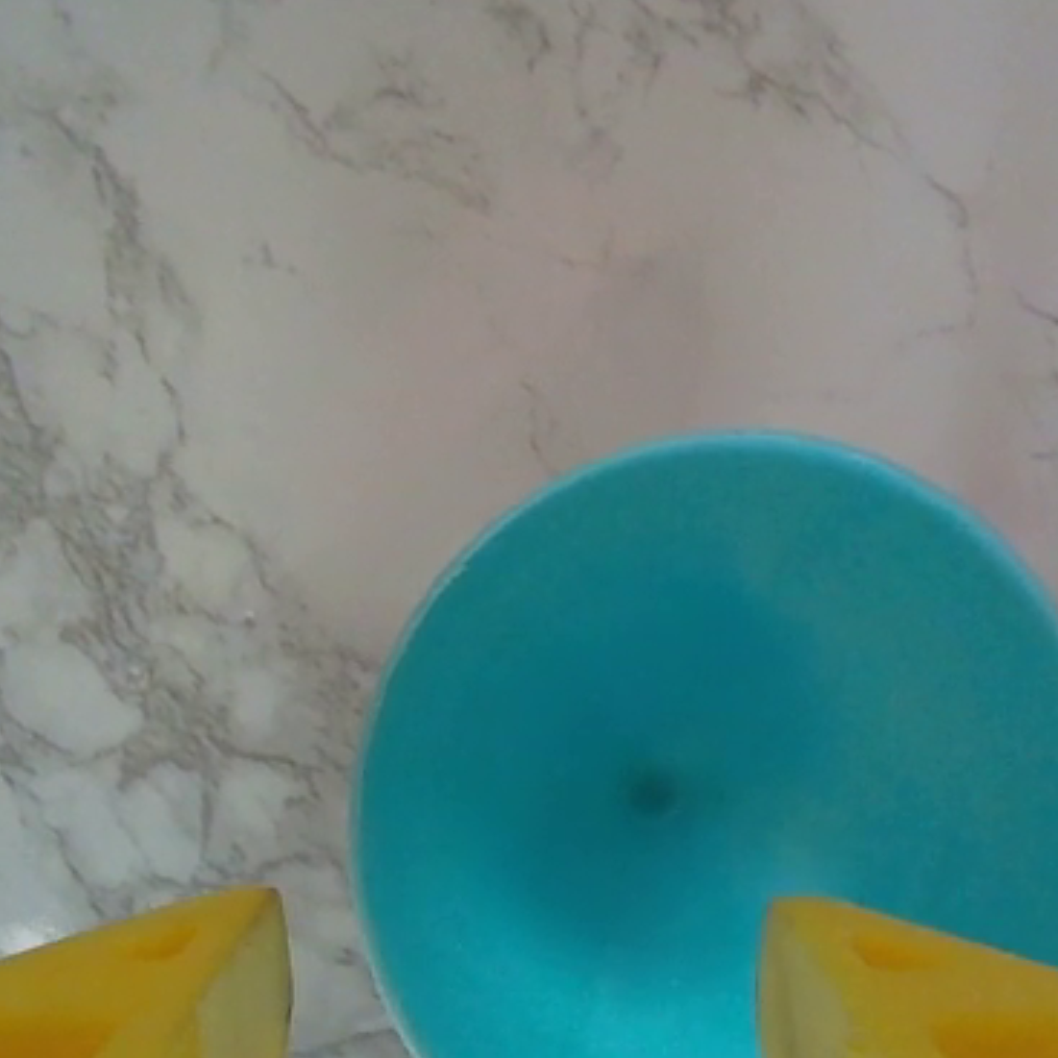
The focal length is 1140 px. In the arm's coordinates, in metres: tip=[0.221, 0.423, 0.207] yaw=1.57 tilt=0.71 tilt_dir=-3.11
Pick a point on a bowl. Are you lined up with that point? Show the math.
Bowl: pixel (733, 676)
Spot straight below the gripper: (536, 919)
Error right in the image ≈ 0.024 m
Error up in the image ≈ 0.028 m
Image right, in the arm's axes = (cos(yaw), sin(yaw)) = (cos(1.57), sin(1.57)) = (0.001, 1.000)
Image up, in the arm's axes = (-sin(yaw), cos(yaw)) = (-1.000, 0.001)
Move = error right × image right + error up × image up = 0.024 × (0.001, 1.000) + 0.028 × (-1.000, 0.001) = (-0.028, 0.024) m
Goal = tip + move = (0.221, 0.423) + (-0.028, 0.024) = (0.193, 0.447) m
Distance to move = √((-0.028)² + 0.024²) = 0.037 m
Lined up (within 0.02 m)? 0.037 ≥ 0.02, so no
